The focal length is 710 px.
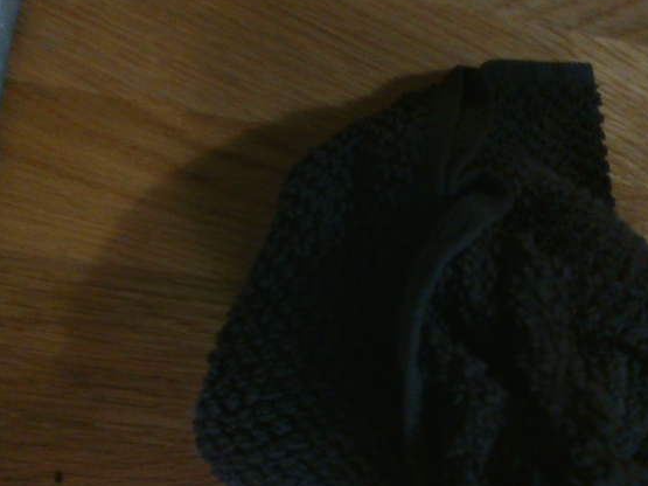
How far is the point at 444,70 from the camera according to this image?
23.6 cm

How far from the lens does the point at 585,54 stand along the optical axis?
0.801 feet

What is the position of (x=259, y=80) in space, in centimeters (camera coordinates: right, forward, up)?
(-2.0, 22.6, 5.2)

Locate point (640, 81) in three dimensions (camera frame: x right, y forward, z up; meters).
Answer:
(0.110, 0.246, 0.056)

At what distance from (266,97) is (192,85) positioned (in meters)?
0.023

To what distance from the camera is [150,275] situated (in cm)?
21.5

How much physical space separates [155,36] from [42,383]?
0.359ft

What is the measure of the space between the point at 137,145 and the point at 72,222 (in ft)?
0.098

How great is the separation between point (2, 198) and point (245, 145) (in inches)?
2.85

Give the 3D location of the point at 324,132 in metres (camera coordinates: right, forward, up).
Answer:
(0.000, 0.227, 0.035)

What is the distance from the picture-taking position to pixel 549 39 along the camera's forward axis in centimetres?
24.2

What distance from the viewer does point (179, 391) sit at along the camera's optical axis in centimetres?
21.3

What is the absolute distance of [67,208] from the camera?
0.213 m

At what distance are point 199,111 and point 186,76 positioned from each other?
1.2cm

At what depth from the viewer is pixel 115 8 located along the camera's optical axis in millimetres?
220

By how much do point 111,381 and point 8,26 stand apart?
10.8 cm

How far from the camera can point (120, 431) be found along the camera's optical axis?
0.686 feet

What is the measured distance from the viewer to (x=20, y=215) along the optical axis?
21.0cm
